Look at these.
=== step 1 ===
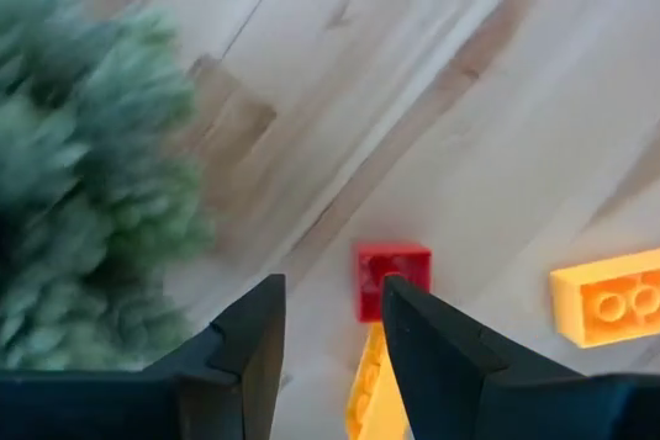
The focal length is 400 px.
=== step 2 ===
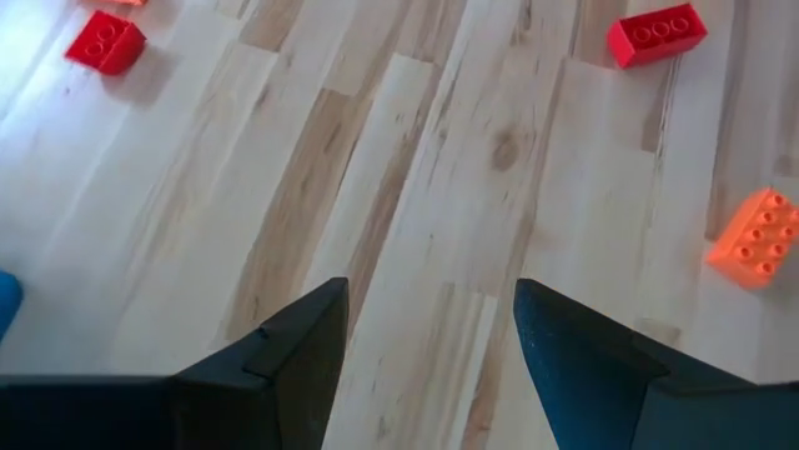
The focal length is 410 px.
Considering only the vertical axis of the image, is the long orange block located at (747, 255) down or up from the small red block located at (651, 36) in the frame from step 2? down
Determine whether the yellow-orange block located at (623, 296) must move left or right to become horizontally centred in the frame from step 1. left
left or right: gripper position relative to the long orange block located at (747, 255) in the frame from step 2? left
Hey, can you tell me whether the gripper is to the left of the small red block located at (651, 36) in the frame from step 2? yes
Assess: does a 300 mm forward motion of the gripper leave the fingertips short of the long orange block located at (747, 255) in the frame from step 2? no
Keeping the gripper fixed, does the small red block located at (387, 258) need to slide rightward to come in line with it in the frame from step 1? no
